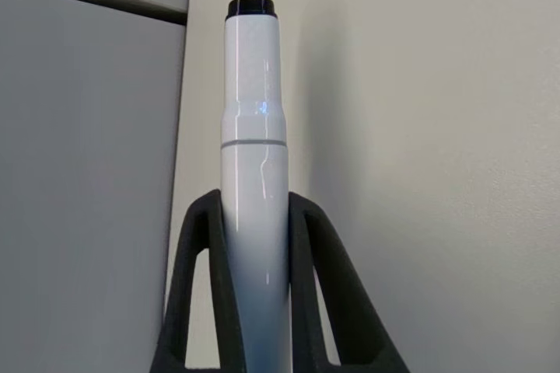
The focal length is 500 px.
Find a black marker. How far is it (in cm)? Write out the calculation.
Position in the image: (253, 203)
Edge pixels: (225, 225), (287, 224)
Size in the image = √((287 - 225)² + (225 - 224)²) = 62 px
Physical size ≈ 1.4 cm
Depth = focal length · physical size / size in the image = 500 · 1.4 / 62 = 11.3 cm
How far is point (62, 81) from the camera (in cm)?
18.3
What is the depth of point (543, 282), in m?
0.131
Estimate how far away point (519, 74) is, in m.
0.129
